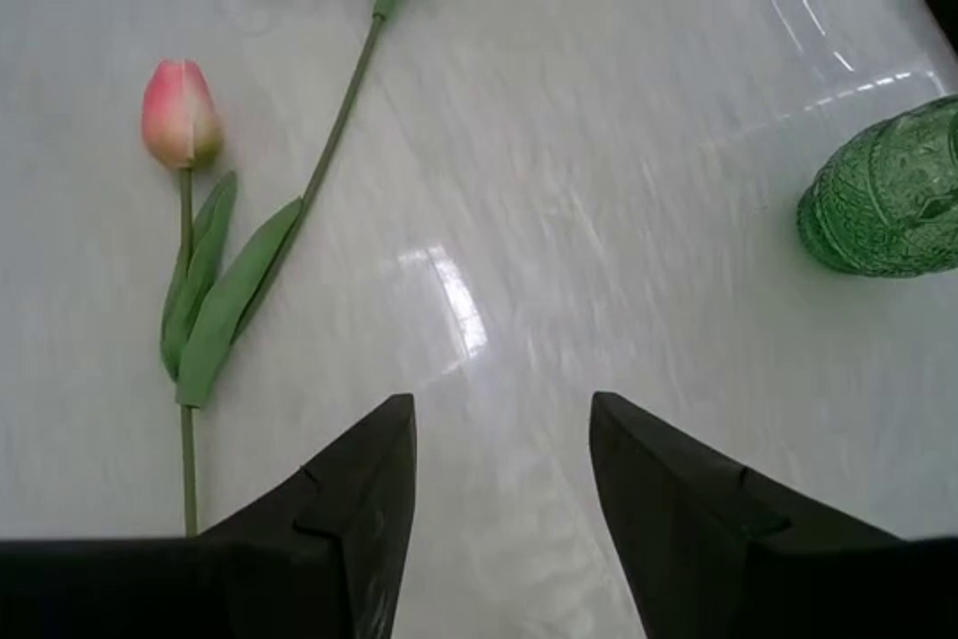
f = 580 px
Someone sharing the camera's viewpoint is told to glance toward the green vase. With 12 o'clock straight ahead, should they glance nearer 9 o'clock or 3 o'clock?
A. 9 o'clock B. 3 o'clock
B
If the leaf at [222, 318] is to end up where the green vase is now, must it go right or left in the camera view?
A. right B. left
A
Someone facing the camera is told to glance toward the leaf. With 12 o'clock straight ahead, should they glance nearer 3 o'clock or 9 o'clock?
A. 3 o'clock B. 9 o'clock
A
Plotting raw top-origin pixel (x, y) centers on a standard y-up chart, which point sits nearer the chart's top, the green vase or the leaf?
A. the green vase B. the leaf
B
